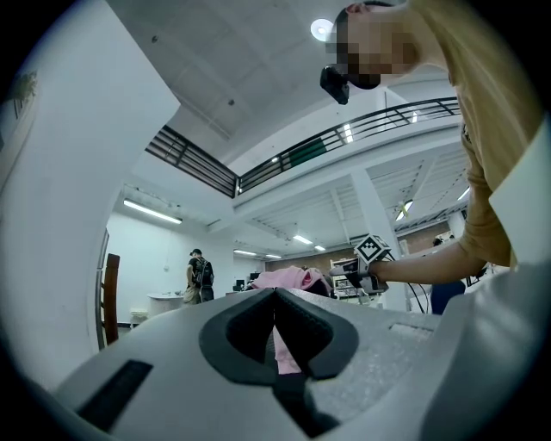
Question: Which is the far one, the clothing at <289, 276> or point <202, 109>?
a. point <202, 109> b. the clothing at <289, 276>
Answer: a

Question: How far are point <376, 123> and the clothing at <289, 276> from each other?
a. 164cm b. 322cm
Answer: b

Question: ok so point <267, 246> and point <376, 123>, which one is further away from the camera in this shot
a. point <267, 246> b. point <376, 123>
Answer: a

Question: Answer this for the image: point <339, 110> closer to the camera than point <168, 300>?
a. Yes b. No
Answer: b

